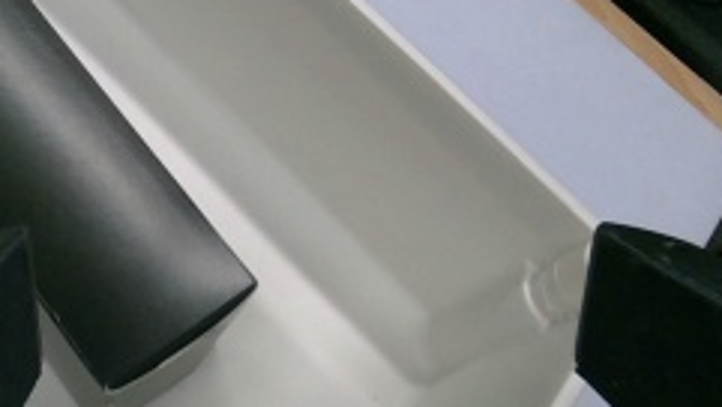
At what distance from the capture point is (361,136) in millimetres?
228

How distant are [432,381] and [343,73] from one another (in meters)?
0.11

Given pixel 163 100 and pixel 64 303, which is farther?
pixel 163 100

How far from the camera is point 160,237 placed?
16.3 centimetres

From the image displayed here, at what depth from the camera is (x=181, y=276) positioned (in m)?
0.16

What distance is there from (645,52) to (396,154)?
29.1 cm

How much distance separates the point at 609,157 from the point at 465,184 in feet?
0.57

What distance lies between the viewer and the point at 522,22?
38.8cm

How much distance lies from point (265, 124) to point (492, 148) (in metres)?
0.09

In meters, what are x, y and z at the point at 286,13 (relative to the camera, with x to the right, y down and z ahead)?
(-0.026, -0.064, 0.218)

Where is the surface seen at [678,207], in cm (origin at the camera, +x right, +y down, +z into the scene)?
(15.9, 0.2, 36.1)

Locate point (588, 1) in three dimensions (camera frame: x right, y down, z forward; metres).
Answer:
(0.144, -0.130, 0.450)

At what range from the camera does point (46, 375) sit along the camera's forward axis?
187mm

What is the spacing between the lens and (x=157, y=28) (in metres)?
0.26

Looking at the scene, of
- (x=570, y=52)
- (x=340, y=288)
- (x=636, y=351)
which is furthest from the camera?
(x=570, y=52)

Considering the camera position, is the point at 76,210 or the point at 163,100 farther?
the point at 163,100

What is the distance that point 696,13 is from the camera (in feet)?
6.73

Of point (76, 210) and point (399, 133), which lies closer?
point (76, 210)

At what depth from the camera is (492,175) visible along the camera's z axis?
207 mm

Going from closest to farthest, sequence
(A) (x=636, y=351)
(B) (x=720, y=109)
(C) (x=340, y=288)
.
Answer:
(A) (x=636, y=351) < (C) (x=340, y=288) < (B) (x=720, y=109)

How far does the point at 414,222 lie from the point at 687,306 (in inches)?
6.04

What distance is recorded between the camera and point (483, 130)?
7.92 inches

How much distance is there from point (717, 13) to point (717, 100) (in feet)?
6.19
